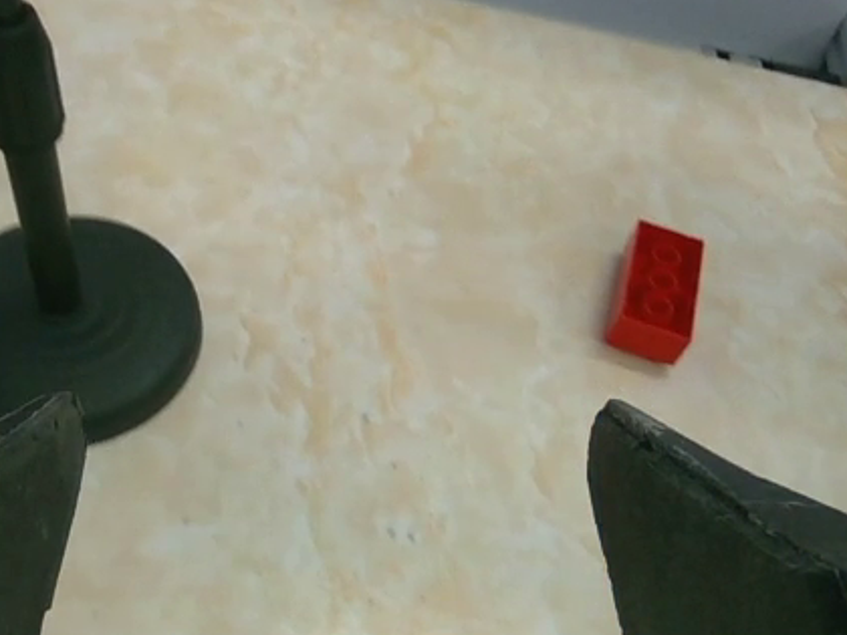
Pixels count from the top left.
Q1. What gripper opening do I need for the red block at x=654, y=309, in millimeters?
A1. About 34 mm across.

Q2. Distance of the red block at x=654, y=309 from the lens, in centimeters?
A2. That's 37.6 cm.

